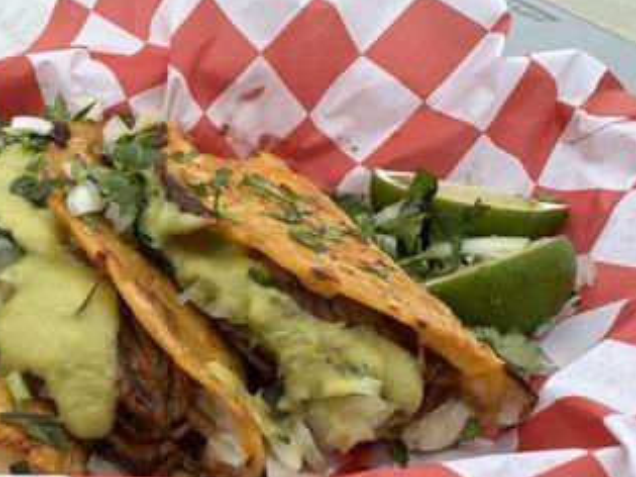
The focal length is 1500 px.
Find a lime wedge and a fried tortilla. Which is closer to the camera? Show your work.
Lime wedge: pixel (467, 197), depth ≈ 46.9 cm
Fried tortilla: pixel (340, 267), depth ≈ 39.1 cm
Depths: 39.1 < 46.9
Closer: fried tortilla
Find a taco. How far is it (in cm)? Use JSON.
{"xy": [281, 294], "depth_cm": 38.9}
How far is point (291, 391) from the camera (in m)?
0.392
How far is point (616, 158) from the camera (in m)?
0.461
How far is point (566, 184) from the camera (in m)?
0.473
